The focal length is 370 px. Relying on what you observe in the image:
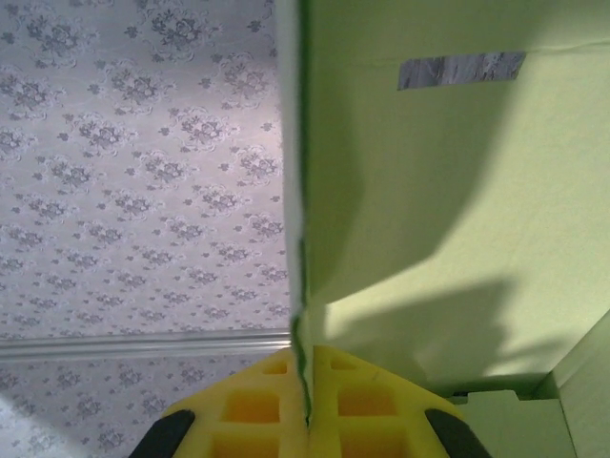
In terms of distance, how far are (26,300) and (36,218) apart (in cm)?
24.1

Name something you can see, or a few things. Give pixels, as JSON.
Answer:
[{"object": "box", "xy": [448, 191]}]

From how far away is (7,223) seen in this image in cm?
57.1

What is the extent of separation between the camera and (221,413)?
65 millimetres

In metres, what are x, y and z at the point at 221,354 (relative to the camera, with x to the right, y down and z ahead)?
(-0.182, 0.268, 0.795)

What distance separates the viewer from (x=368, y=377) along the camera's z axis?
7.5cm

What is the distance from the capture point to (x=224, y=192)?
0.539 meters

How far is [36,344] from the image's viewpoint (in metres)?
0.799

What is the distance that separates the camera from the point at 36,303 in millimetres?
716

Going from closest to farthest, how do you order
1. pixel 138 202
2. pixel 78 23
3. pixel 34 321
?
pixel 78 23 → pixel 138 202 → pixel 34 321

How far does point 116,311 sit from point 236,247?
0.319m

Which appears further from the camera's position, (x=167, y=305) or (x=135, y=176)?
(x=167, y=305)

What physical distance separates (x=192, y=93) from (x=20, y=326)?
675 mm

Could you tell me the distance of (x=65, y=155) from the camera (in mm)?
490

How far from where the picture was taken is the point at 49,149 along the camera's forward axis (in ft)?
1.586

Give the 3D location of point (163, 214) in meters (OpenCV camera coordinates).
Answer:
(-0.218, -0.023, 0.567)

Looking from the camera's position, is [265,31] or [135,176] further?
[135,176]

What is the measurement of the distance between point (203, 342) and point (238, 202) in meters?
0.392
